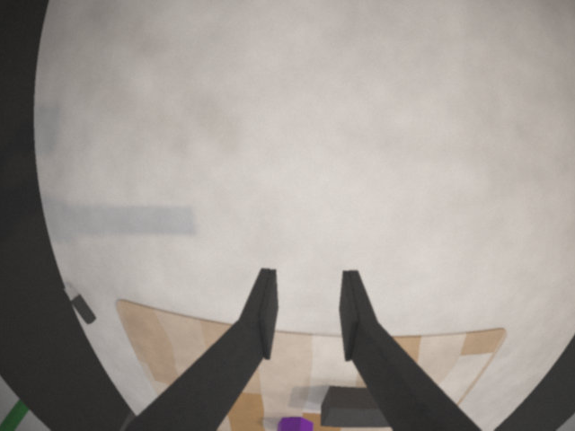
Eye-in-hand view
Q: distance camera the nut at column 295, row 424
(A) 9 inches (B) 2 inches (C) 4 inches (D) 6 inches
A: (A) 9 inches
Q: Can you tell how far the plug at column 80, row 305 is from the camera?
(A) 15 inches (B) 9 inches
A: (B) 9 inches
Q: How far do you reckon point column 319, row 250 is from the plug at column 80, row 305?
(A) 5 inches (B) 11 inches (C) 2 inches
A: (B) 11 inches
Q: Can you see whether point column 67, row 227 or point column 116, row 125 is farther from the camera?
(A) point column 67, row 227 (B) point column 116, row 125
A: (A) point column 67, row 227
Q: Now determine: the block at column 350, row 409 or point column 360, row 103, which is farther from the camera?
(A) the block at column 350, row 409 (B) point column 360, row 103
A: (A) the block at column 350, row 409
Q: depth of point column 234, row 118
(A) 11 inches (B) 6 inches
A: (B) 6 inches
